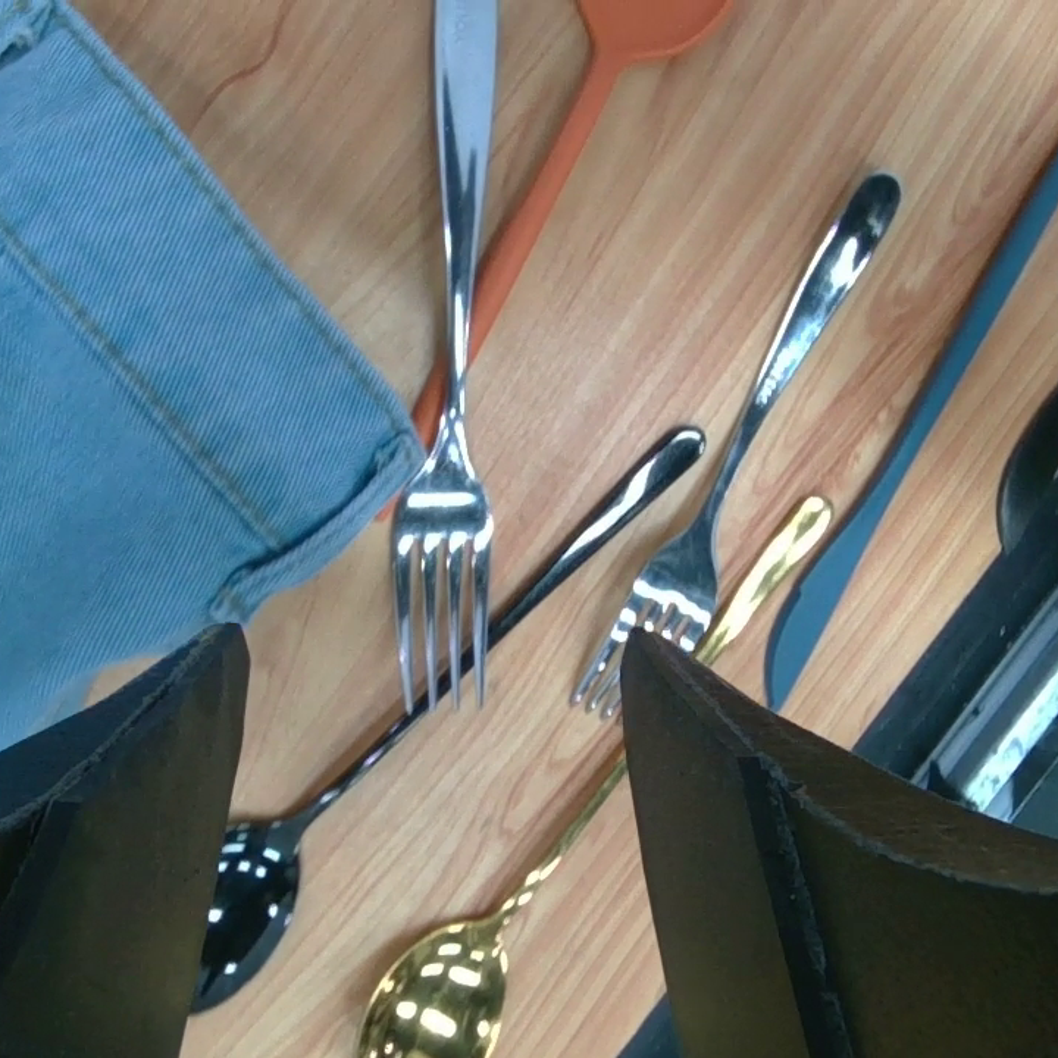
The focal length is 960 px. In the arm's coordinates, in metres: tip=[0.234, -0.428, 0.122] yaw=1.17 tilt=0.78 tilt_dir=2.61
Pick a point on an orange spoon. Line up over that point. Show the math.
Orange spoon: pixel (576, 130)
Where the gripper would land: (382, 568)
Error right in the picture ≈ 0.048 m
Error up in the picture ≈ 0.114 m
Picture right, in the arm's axes = (cos(yaw), sin(yaw)) = (cos(1.17), sin(1.17)) = (0.390, 0.921)
Picture up, in the arm's axes = (-sin(yaw), cos(yaw)) = (-0.921, 0.390)
Move = error right * picture right + error up * picture up = 0.048 * (0.390, 0.921) + 0.114 * (-0.921, 0.390) = (-0.086, 0.089) m
Goal = tip + move = (0.234, -0.428) + (-0.086, 0.089) = (0.148, -0.339) m
Length of the move = sqrt((-0.086)^2 + 0.089^2) = 0.124 m
Already lined up (within 0.02 m)? 0.124 >= 0.02, so no
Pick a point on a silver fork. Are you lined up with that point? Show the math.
Silver fork: pixel (450, 509)
Where the gripper would land: (382, 568)
Error right in the picture ≈ 0.018 m
Error up in the picture ≈ 0.016 m
Picture right, in the arm's axes = (cos(yaw), sin(yaw)) = (cos(1.17), sin(1.17)) = (0.390, 0.921)
Picture up, in the arm's axes = (-sin(yaw), cos(yaw)) = (-0.921, 0.390)
Move = error right * picture right + error up * picture up = 0.018 * (0.390, 0.921) + 0.016 * (-0.921, 0.390) = (-0.008, 0.023) m
Goal = tip + move = (0.234, -0.428) + (-0.008, 0.023) = (0.226, -0.405) m
Length of the move = sqrt((-0.008)^2 + 0.023^2) = 0.024 m
Lined up (within 0.02 m)? 0.024 >= 0.02, so no
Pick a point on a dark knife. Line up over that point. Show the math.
Dark knife: pixel (919, 420)
Where the gripper would land: (382, 568)
Error right in the picture ≈ 0.152 m
Error up in the picture ≈ 0.042 m
Picture right, in the arm's axes = (cos(yaw), sin(yaw)) = (cos(1.17), sin(1.17)) = (0.390, 0.921)
Picture up, in the arm's axes = (-sin(yaw), cos(yaw)) = (-0.921, 0.390)
Move = error right * picture right + error up * picture up = 0.152 * (0.390, 0.921) + 0.042 * (-0.921, 0.390) = (0.021, 0.156) m
Goal = tip + move = (0.234, -0.428) + (0.021, 0.156) = (0.255, -0.272) m
Length of the move = sqrt(0.021^2 + 0.156^2) = 0.157 m
Already lined up (within 0.02 m)? 0.157 >= 0.02, so no
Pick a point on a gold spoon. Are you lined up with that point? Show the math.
Gold spoon: pixel (447, 1002)
Where the gripper would land: (382, 568)
Error right in the picture ≈ 0.020 m
Error up in the picture ≈ -0.126 m
Picture right, in the arm's axes = (cos(yaw), sin(yaw)) = (cos(1.17), sin(1.17)) = (0.390, 0.921)
Picture up, in the arm's axes = (-sin(yaw), cos(yaw)) = (-0.921, 0.390)
Move = error right * picture right + error up * picture up = 0.020 * (0.390, 0.921) + (-0.126) * (-0.921, 0.390) = (0.124, -0.031) m
Goal = tip + move = (0.234, -0.428) + (0.124, -0.031) = (0.358, -0.459) m
Length of the move = sqrt(0.124^2 + (-0.031)^2) = 0.128 m
Lined up (within 0.02 m)? 0.128 >= 0.02, so no
